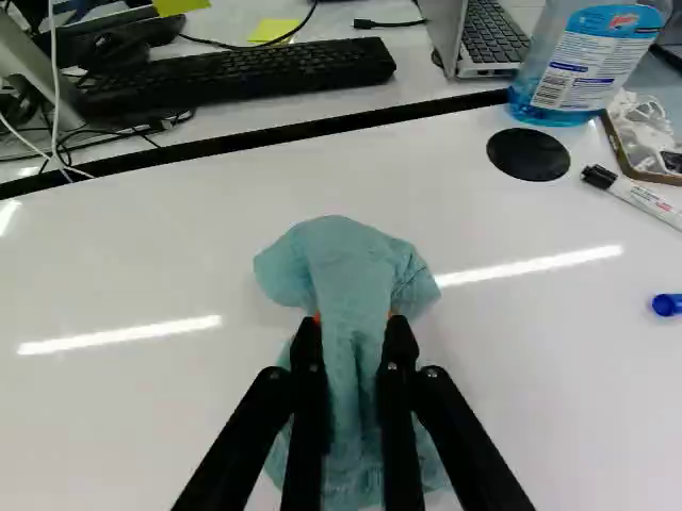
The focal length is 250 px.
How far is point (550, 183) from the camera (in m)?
0.26
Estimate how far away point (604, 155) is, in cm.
28.0
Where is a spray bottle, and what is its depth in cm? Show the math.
Pixel: (591, 59)
Opposite edges: (533, 35), (628, 77)
Size in pixels = sqrt((628 - 533)^2 + (77 - 35)^2) = 104 px
True size: about 10.9 cm
Distance = focal length * true size / size in pixels = 250 * 10.9 / 104 = 26.2 cm
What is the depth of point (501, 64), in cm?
33.5
